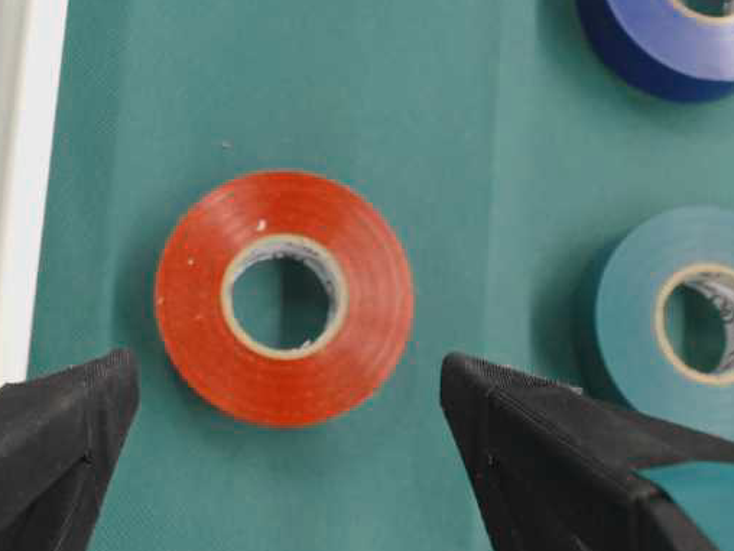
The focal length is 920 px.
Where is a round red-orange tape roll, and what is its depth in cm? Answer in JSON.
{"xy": [259, 217], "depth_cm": 26.7}
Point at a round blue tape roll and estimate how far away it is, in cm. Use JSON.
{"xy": [676, 52], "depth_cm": 29.1}
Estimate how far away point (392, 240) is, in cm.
27.0
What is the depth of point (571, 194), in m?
0.30
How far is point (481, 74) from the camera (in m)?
0.30
